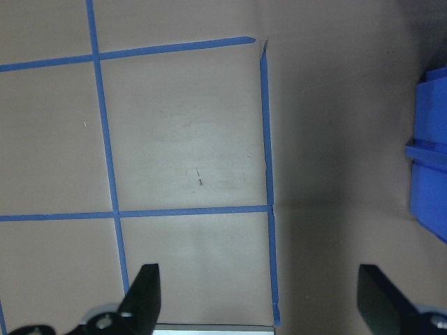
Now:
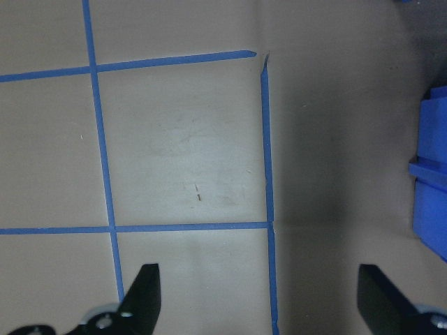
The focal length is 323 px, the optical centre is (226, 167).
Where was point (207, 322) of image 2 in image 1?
[209, 304]
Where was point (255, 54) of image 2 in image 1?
[254, 40]
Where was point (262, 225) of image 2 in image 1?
[262, 208]
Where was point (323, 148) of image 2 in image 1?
[321, 132]
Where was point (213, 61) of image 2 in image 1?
[213, 48]
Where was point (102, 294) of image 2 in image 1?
[106, 278]
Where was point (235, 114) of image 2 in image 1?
[235, 100]
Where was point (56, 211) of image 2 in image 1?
[61, 197]
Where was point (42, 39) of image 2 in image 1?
[46, 28]
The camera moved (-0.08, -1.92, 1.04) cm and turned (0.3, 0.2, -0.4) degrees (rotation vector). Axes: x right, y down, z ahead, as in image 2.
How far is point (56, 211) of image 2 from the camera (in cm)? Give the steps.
Same point in image 1: (61, 197)
Lens distortion: small
Corrected for the turn = (61, 197) rotated by (-0.3, -0.2, 0.4) degrees = (59, 198)
Shift in y = 198 - 211 = -13 px
Pixels from centre = 198 - 167 = 31 px
Depth = (focal length · move down - pixels from centre · move ahead) / shift = (323 · (-1.92) - 31 · 1.04) / (-13) = (-620.16 - 32.24) / (-13) = -652.4 / (-13) = 50.2 cm
